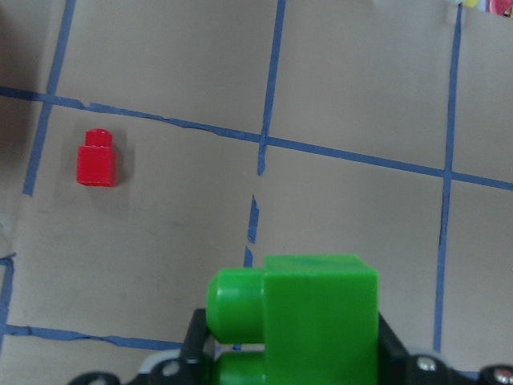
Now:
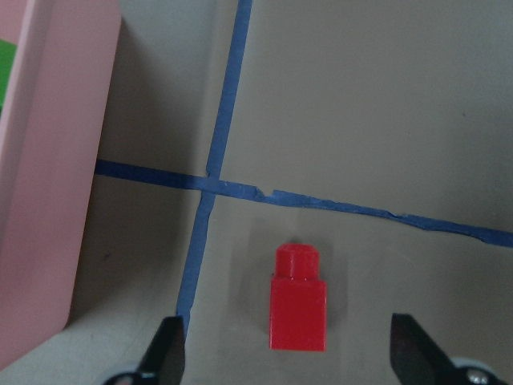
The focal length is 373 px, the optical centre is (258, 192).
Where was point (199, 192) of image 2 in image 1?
[41, 102]
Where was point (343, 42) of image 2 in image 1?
[137, 14]
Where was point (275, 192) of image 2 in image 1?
[91, 103]
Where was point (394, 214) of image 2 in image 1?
[165, 118]
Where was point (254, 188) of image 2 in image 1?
[77, 101]
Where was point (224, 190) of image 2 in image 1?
[58, 102]
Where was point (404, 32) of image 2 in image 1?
[176, 10]
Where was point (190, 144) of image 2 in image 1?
[35, 73]
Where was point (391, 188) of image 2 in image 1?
[163, 103]
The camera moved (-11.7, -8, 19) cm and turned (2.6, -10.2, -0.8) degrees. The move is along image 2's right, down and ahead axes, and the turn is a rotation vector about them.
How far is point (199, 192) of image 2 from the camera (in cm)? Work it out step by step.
In image 1: (41, 102)
Lens distortion: small
Without the rotation = (41, 102) rotated by (-2.6, 10.2, 0.8) degrees = (125, 124)
Parallax in x = 125 - 199 = -74 px
Pixels from centre = 125 - 258 = -133 px
Depth = (focal length × move right - pixels from centre × move ahead) / parallax = (373 × (-11.7) - (-133) × 19) / (-74) = (-4364.1 - (-2527)) / (-74) = -1837.1 / (-74) = 24.8 cm
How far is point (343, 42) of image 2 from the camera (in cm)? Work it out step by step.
In image 1: (137, 14)
Lens distortion: small
Without the rotation = (137, 14) rotated by (-2.6, 10.2, 0.8) degrees = (211, 40)
Parallax in x = 211 - 343 = -132 px
Pixels from centre = 211 - 258 = -47 px
Depth = (focal length × move right - pixels from centre × move ahead) / parallax = (373 × (-11.7) - (-47) × 19) / (-132) = (-4364.1 - (-893)) / (-132) = -3471.1 / (-132) = 26.3 cm
